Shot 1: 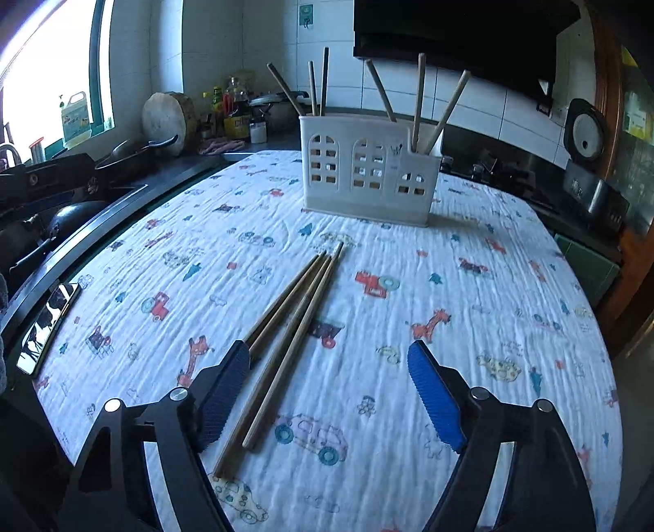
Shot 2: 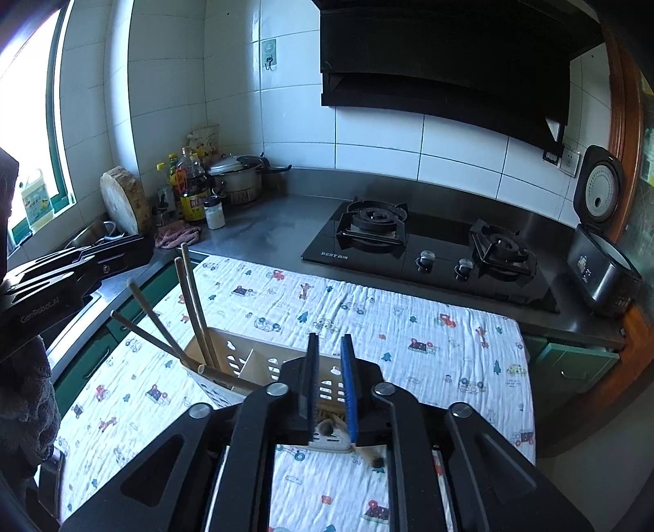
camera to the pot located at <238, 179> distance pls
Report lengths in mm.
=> The pot located at <238, 179> sits about 873mm away.
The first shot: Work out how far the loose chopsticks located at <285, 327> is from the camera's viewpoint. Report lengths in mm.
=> I'd say 211mm.
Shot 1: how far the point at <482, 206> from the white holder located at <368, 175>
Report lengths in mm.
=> roughly 287mm
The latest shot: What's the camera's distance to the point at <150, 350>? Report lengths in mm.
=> That's 389mm.
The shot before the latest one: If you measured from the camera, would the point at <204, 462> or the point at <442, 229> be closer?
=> The point at <204, 462> is the nearer one.
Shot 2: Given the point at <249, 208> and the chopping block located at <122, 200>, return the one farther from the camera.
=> Farther: the point at <249, 208>
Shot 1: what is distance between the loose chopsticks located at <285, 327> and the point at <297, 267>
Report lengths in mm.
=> About 82mm, straight-line.
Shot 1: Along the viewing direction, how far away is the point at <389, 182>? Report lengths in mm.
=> The camera is 311mm from the point at <389, 182>.
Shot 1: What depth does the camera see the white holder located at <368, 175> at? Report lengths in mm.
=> 311mm.
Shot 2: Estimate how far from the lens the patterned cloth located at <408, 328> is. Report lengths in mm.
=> About 441mm from the camera.
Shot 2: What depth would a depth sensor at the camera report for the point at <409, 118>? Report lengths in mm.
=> Roughly 727mm.
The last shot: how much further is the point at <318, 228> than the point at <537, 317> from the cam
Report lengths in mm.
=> 322mm farther.
